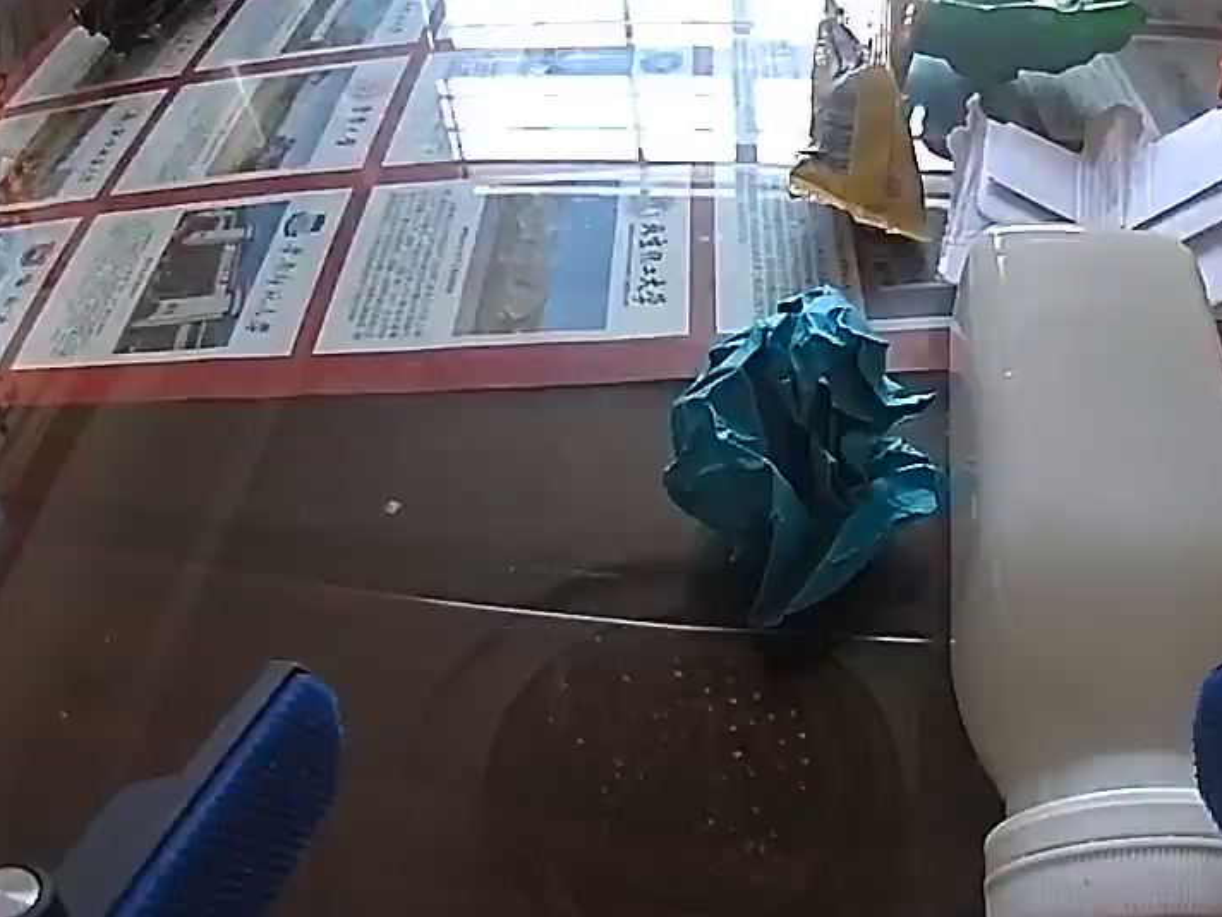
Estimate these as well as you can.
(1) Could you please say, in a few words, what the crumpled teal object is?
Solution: A crumpled piece of paper
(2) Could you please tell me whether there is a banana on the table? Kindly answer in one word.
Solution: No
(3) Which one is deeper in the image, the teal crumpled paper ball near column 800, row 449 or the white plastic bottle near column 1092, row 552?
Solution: teal crumpled paper ball
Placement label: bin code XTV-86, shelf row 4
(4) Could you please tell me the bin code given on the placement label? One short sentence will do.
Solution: The bin code is XTV-86.
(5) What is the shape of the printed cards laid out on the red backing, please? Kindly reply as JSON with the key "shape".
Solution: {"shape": "rectangular"}
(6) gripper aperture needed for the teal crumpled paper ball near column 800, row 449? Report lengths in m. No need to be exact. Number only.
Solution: 0.05
